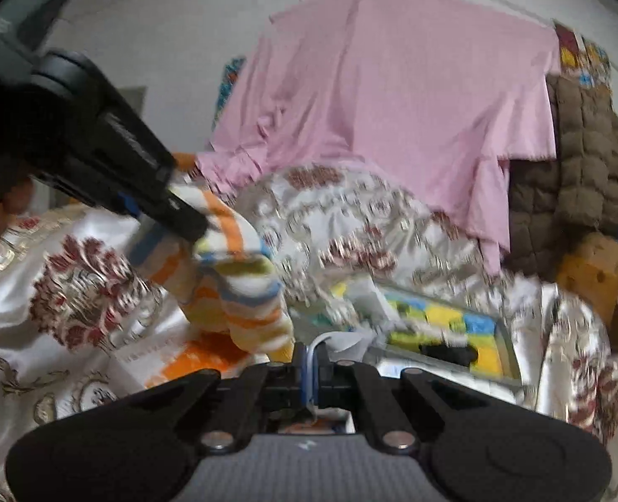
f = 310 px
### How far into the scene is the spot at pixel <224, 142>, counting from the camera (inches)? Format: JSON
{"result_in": 46.5}

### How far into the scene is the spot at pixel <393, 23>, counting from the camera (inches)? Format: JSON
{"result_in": 39.1}

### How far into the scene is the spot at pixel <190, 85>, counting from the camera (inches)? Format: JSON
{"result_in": 50.4}

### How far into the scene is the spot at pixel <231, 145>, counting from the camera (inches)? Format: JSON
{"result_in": 46.4}

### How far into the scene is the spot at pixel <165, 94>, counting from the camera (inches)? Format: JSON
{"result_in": 51.8}

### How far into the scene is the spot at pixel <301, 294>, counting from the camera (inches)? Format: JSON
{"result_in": 15.4}

